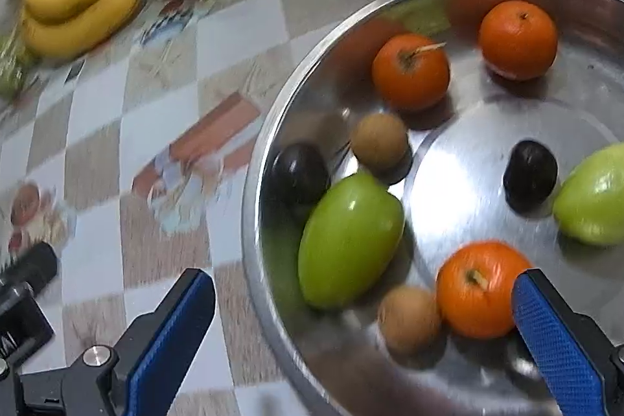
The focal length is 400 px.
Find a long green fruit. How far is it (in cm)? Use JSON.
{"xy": [348, 237], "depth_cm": 14.4}
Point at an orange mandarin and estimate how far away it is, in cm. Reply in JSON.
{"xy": [475, 288], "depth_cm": 12.7}
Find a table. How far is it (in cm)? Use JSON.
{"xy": [155, 83], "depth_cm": 25.2}
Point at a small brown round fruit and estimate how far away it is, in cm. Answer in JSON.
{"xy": [409, 318], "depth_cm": 13.7}
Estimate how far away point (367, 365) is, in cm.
14.5
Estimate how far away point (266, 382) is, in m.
0.158
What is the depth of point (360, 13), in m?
0.188
